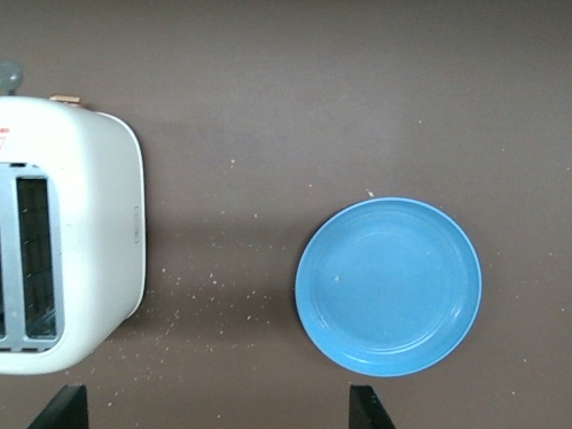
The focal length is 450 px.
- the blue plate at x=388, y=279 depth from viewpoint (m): 0.495
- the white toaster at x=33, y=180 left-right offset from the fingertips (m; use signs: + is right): -0.159
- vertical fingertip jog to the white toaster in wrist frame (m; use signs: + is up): +0.082
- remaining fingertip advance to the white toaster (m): 0.193
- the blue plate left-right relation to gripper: right
